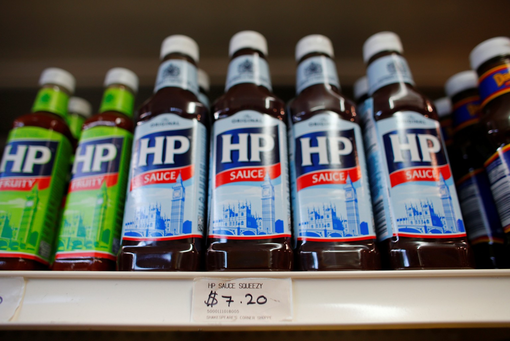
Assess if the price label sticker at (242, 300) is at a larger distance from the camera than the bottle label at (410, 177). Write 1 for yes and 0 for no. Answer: 0
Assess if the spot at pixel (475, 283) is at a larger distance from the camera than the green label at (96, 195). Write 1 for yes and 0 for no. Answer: 0
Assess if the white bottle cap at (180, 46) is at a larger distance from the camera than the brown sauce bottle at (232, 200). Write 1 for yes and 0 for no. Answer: 1
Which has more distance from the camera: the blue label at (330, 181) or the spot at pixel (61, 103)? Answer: spot at pixel (61, 103)
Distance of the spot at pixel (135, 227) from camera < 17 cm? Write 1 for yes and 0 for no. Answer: 0
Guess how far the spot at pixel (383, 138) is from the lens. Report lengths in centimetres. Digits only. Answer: 38.3
